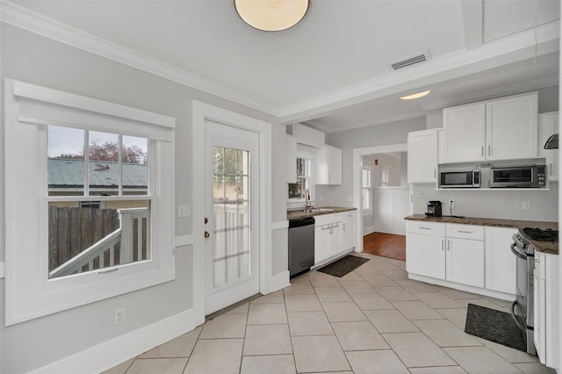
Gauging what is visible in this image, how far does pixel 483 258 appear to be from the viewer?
307 cm

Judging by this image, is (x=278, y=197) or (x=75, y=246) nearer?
(x=75, y=246)

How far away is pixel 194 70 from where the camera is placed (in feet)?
7.75

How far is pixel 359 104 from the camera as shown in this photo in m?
2.79

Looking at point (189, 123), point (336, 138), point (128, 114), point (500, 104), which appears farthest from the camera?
point (336, 138)

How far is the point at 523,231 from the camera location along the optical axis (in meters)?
2.30

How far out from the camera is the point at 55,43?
67.4 inches

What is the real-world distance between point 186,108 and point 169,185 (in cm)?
79

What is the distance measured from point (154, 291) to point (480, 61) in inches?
134

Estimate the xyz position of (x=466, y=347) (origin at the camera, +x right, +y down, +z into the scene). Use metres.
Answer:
(1.61, 1.39, 2.13)

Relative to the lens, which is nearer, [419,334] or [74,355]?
[74,355]

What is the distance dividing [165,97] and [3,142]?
114 centimetres

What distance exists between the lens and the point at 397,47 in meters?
2.01

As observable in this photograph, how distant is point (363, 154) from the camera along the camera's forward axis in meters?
5.18

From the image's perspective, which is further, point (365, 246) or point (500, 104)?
point (365, 246)

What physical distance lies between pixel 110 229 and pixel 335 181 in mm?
4180

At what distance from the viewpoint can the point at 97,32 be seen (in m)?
1.79

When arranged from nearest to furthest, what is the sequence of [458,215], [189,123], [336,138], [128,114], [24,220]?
[24,220] < [128,114] < [189,123] < [458,215] < [336,138]

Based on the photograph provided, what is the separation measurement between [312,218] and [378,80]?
2.24 m

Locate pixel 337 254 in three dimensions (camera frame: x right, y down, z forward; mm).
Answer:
(1084, 1285, 4691)

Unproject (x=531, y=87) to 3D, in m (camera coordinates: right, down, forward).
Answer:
(3.25, -1.29, 3.17)

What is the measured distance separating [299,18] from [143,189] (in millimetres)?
1811

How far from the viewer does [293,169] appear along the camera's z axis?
419cm
